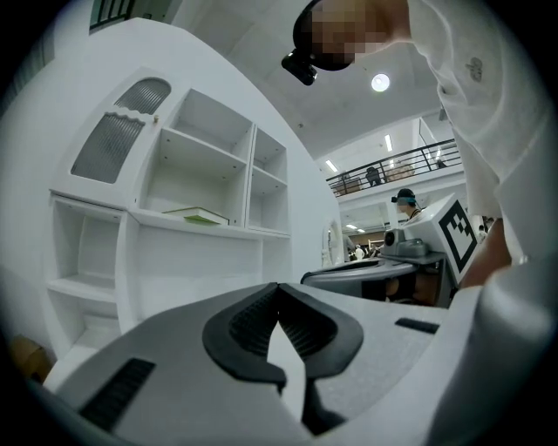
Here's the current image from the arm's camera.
how far away is the book at column 196, row 216 from the camera in this shot
[a] 67.8 cm [b] 125.5 cm [c] 36.7 cm [d] 232.1 cm
Answer: c
Which one is closer up, pixel column 243, row 259 or pixel column 330, row 255?
[a] pixel column 243, row 259 [b] pixel column 330, row 255
Answer: a
Identify the one closer to the camera: pixel column 332, row 197 or pixel column 180, row 273.
[a] pixel column 332, row 197 [b] pixel column 180, row 273
Answer: b
